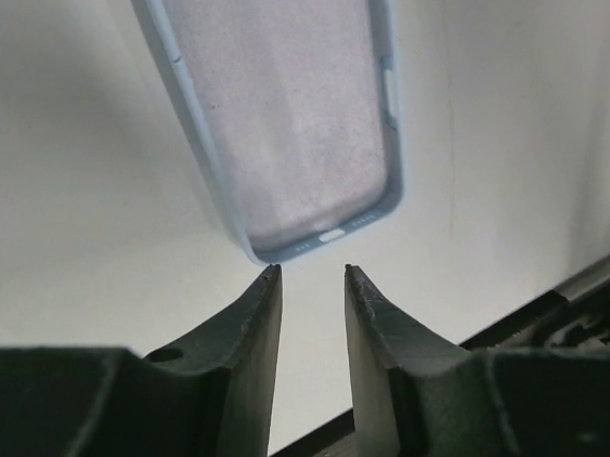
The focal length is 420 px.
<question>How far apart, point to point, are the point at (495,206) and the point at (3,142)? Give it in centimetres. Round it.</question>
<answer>22 centimetres.</answer>
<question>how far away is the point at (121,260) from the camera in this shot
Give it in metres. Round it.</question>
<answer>0.16 metres.</answer>
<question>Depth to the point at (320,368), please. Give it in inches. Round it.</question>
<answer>9 inches.</answer>
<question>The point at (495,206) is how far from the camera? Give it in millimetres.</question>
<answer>232 millimetres.</answer>
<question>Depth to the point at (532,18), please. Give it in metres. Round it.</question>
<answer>0.18 metres.</answer>
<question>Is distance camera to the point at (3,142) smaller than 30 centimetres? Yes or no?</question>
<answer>Yes.</answer>
